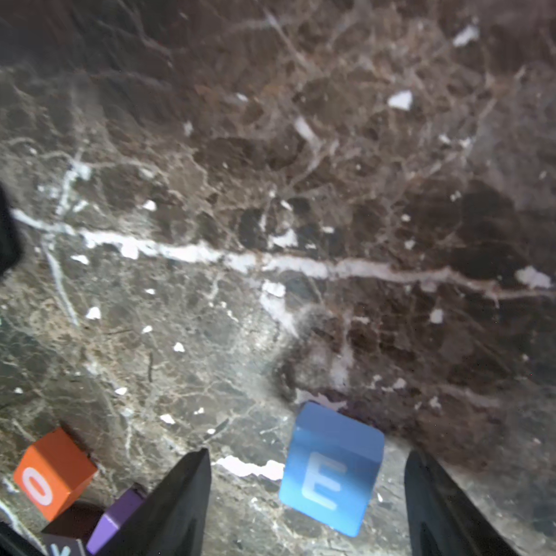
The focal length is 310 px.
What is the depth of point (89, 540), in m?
0.15
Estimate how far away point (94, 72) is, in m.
0.12
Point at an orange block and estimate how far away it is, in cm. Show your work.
Pixel: (55, 473)
Endpoints: (30, 446), (76, 499)
Size in the image = √((76 - 30)² + (499 - 446)²) = 70 px
Actual size ≈ 3.2 cm
Depth = focal length · actual size / size in the image = 310 · 3.2 / 70 = 14.2 cm
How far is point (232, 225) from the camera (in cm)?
11.1
